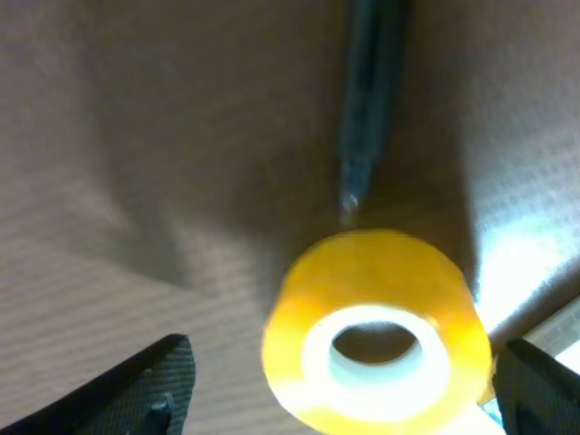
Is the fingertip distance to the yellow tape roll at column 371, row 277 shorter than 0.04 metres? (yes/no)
Yes
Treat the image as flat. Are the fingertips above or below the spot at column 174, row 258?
Below
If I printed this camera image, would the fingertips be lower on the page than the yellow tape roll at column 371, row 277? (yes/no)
Yes
